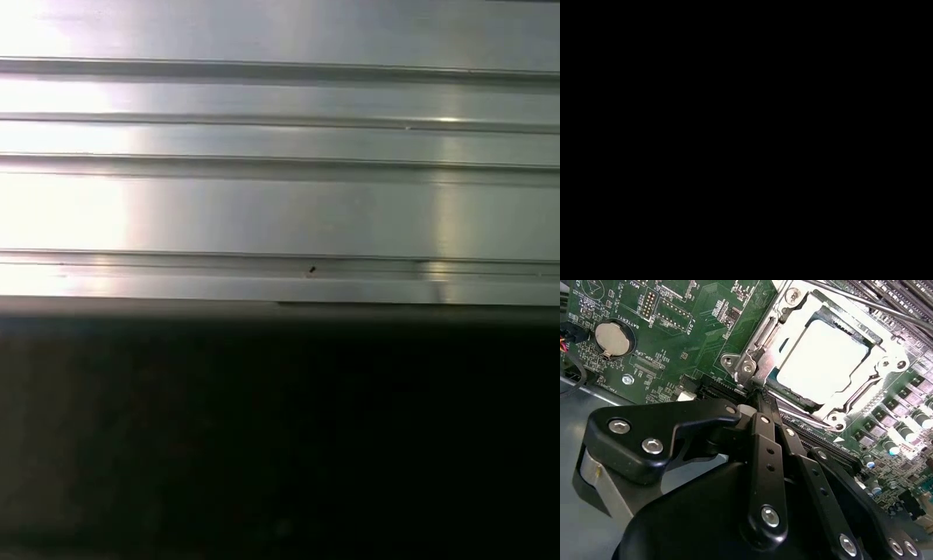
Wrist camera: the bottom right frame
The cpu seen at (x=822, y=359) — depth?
around 0.137 metres
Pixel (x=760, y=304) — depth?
around 0.130 metres
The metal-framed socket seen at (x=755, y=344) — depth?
around 0.137 metres
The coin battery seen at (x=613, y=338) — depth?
around 0.137 metres
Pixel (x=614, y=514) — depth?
around 0.070 metres
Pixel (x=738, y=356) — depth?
around 0.146 metres
